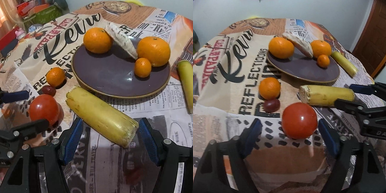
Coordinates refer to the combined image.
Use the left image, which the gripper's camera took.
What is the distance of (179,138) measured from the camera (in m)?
0.12

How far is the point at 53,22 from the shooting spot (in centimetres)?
33.6

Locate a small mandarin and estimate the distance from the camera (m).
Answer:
[142,67], 0.157 m

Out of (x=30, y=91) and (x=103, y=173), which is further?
(x=30, y=91)

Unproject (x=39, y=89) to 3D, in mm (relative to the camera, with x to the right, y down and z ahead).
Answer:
(-117, -13, 202)

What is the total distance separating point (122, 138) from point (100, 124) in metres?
0.03

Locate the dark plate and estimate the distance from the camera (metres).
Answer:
(114,80), 0.180 metres

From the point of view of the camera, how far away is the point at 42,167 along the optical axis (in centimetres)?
11.7

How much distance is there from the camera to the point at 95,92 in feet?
0.57

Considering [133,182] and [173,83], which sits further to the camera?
[173,83]

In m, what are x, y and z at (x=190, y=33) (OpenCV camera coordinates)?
(0.315, -0.218, 0.217)

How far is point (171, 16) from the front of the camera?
0.28m

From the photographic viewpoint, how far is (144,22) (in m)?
0.30

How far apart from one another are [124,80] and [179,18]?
43.2 cm

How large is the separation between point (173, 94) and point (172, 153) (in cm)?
13.3

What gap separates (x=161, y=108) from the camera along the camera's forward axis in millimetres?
147

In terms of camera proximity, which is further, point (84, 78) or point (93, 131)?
point (84, 78)

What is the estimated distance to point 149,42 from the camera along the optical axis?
0.16 meters

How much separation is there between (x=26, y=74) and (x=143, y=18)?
45.1 centimetres

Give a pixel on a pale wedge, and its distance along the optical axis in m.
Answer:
(122,40), 0.172 m
